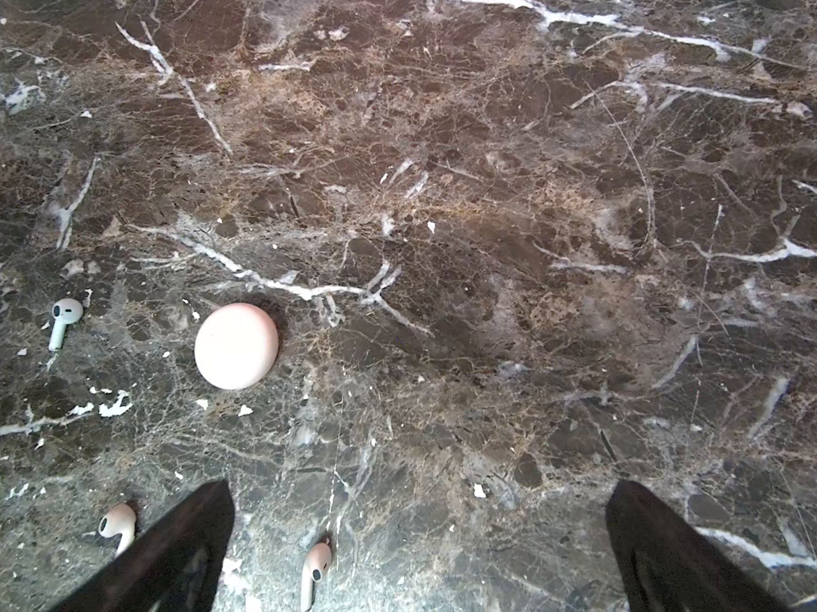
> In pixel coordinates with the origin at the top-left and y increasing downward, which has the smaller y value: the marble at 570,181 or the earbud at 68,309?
The marble
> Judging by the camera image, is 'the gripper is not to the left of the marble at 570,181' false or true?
False
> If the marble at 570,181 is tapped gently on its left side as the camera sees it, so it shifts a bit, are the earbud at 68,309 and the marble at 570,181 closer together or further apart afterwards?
Further apart
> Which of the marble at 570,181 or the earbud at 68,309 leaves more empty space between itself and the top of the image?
The earbud
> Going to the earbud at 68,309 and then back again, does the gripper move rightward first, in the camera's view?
No
